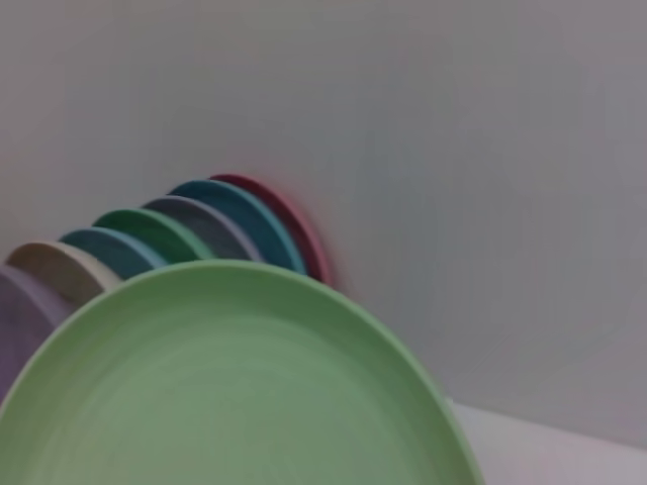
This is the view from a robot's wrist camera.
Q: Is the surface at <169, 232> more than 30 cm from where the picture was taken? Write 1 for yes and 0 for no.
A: 1
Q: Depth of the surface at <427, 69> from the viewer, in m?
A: Roughly 0.411 m
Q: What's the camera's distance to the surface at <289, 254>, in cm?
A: Roughly 45.3 cm
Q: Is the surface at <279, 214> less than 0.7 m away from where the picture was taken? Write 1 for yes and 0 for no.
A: 1
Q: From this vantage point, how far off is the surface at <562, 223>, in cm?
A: Roughly 40.1 cm
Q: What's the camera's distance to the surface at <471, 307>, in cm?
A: Roughly 45.8 cm
